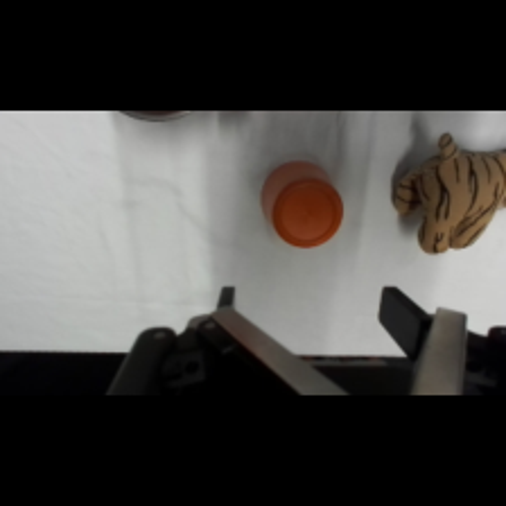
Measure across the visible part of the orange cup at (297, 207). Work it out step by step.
Real size ≈ 5.2 cm
Opposite edges: (272, 222), (331, 188)
Size in pixels = sqrt((331 - 272)^2 + (222 - 188)^2) = 68 px
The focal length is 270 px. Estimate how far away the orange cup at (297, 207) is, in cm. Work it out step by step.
Depth = focal length * real size / size in pixels = 270 * 5.2 / 68 = 20.6 cm
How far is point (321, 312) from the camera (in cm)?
34.5
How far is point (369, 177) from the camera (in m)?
0.287
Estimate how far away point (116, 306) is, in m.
0.354
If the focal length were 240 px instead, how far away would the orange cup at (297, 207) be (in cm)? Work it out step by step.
Depth = focal length * real size / size in pixels = 240 * 5.2 / 68 = 18.4 cm
